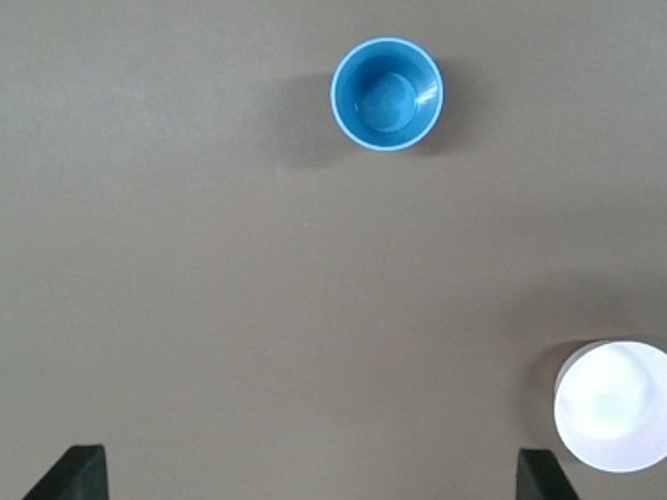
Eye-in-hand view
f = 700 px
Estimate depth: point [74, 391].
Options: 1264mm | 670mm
670mm
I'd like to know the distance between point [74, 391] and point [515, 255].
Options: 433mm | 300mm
433mm
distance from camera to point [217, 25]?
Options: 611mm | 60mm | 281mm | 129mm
611mm
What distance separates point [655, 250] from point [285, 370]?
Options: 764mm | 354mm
354mm
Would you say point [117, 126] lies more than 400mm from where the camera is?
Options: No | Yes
Yes
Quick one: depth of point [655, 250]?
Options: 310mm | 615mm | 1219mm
615mm
